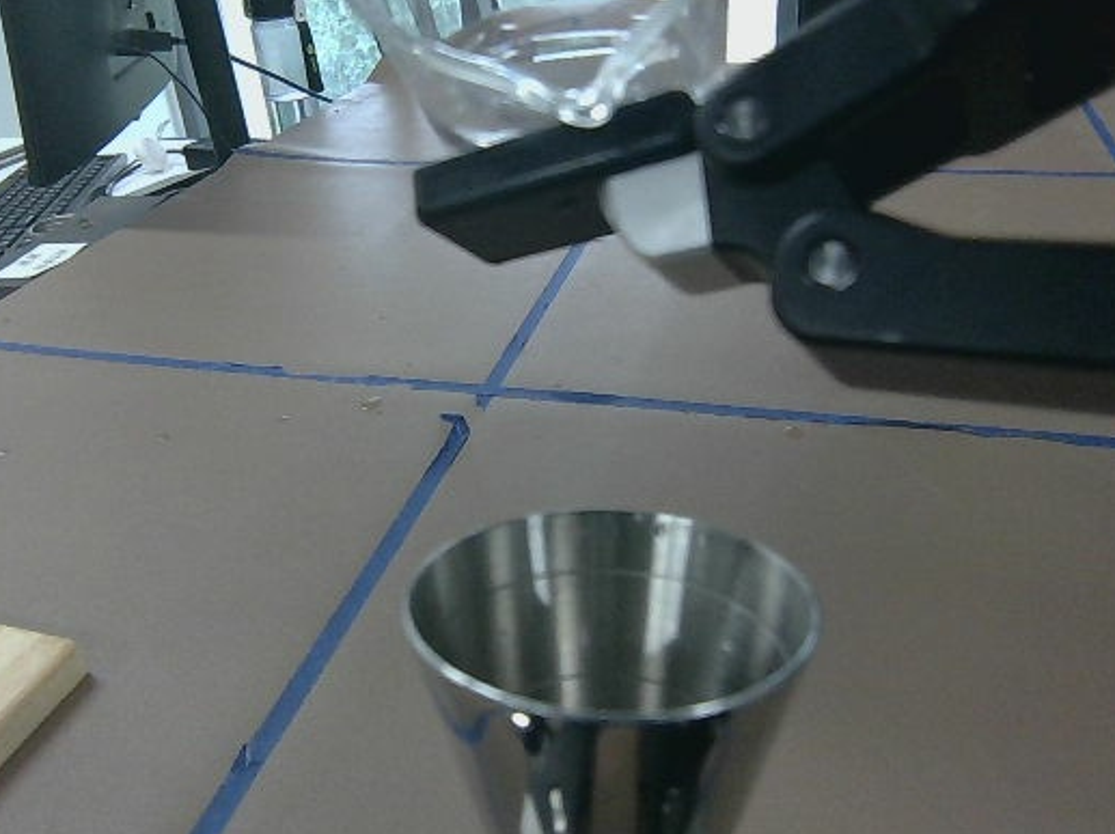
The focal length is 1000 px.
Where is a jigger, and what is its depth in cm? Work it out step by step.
Position in the image: (645, 751)
Opposite edges: (438, 711), (779, 711)
Size in the image = 779 - 438 = 341 px
Physical size ≈ 5.6 cm
Depth = focal length × physical size / size in the image = 1000 × 5.6 / 341 = 16.4 cm
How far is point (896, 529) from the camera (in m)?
0.435
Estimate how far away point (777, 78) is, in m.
0.113
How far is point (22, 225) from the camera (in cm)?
112.9
